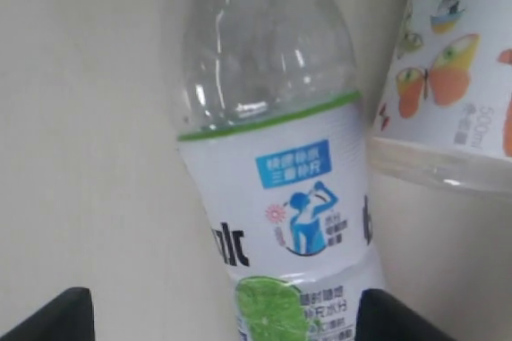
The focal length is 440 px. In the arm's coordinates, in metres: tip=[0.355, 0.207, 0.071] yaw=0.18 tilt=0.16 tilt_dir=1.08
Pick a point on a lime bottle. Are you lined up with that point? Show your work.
Lime bottle: at (266, 105)
Spot straight below the gripper: (205, 224)
Error right in the image: about 0.027 m
Error up in the image: about 0.056 m
Image right, in the arm's axes = (cos(yaw), sin(yaw)) = (cos(0.18), sin(0.18)) = (0.984, 0.179)
Image up, in the arm's axes = (-sin(yaw), cos(yaw)) = (-0.179, 0.984)
Move = error right * image right + error up * image up = 0.027 * (0.984, 0.179) + 0.056 * (-0.179, 0.984) = (0.017, 0.060) m
Target = tip + move = (0.355, 0.207) + (0.017, 0.060) = (0.372, 0.267) m
Length of the move = sqrt(0.017^2 + 0.060^2) = 0.062 m
Lined up (within 0.02 m)? 0.062 >= 0.02, so no
